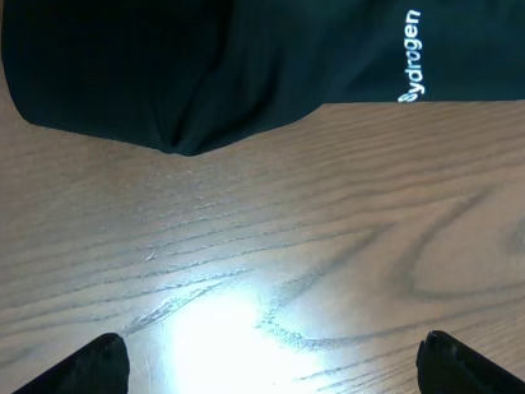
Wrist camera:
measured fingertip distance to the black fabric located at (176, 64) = 16.4 cm
